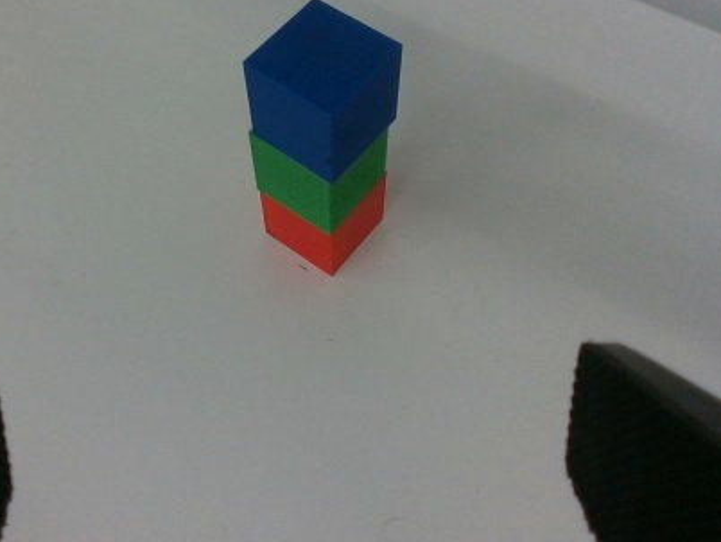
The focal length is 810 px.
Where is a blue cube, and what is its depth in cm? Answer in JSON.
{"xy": [323, 69], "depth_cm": 34.8}
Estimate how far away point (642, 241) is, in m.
0.45
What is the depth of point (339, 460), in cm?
40.2
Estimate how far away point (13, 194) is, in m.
0.49
